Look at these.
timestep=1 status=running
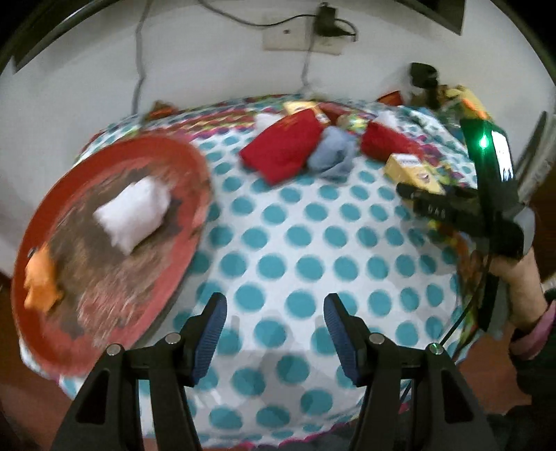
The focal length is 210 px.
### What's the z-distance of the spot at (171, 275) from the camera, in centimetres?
13.2

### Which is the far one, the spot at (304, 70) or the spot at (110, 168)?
spot at (304, 70)

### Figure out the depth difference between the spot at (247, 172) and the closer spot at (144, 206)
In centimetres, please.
7.9

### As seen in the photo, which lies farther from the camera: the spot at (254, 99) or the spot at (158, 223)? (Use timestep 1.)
spot at (254, 99)

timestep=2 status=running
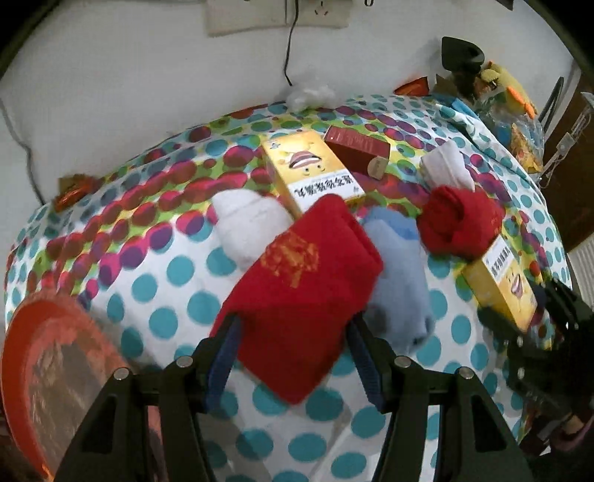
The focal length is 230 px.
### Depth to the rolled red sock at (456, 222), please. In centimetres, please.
13.6

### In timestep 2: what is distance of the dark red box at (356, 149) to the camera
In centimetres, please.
17.9

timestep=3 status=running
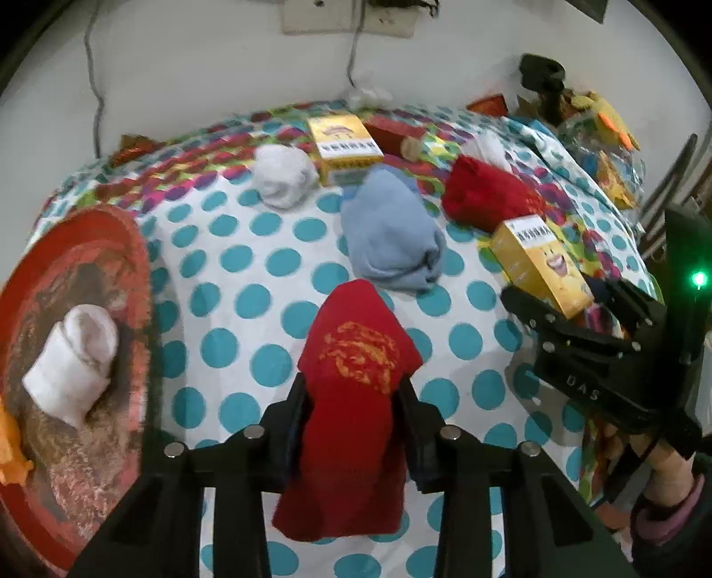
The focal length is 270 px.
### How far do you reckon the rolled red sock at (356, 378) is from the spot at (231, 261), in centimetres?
13.1

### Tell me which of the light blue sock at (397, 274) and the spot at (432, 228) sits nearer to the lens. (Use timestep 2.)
light blue sock at (397, 274)

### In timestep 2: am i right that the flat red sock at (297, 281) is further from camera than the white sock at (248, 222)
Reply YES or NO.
NO.

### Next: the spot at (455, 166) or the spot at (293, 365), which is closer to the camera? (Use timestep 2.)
spot at (293, 365)

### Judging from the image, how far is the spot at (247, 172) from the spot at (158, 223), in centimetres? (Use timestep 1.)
12.0

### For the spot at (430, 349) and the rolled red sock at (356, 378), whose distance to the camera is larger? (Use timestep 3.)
spot at (430, 349)

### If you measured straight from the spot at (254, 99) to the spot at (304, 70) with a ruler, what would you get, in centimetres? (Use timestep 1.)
13.0

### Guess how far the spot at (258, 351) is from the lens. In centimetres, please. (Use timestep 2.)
11.5

